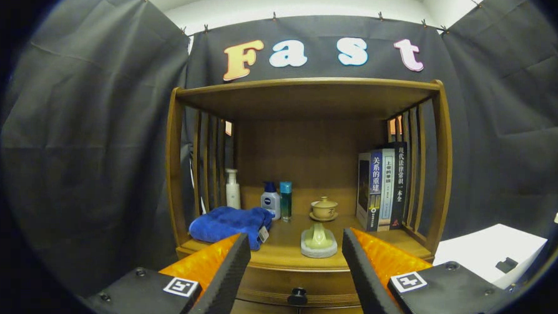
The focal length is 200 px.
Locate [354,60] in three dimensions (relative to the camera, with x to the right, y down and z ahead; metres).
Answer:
(0.445, -0.668, 1.037)

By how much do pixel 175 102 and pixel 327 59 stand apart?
3.289 ft

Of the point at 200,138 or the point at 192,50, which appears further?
the point at 192,50

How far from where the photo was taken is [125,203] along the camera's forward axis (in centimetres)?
73.4

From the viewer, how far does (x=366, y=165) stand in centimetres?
52.4

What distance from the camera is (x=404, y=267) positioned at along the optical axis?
0.076 meters

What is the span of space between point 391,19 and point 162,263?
2370mm

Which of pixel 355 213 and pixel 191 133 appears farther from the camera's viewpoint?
pixel 191 133

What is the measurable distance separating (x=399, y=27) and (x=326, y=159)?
128.7 cm

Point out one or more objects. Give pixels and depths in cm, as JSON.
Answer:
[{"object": "lidded teacup", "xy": [323, 208], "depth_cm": 59.2}, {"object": "cabinet", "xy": [440, 168], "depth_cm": 29.6}, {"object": "white-and-blue bottle", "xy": [269, 200], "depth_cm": 63.0}]

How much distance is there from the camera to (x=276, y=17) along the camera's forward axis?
115.3 cm

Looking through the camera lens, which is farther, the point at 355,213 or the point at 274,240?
the point at 355,213

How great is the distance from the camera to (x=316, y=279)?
12.70 inches

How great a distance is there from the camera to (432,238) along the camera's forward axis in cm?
29.2

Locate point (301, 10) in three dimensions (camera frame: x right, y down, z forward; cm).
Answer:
(13.9, -123.9, 113.0)

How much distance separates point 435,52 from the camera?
88.9cm

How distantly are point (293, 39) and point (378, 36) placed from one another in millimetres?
577

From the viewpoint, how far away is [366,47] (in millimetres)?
1020
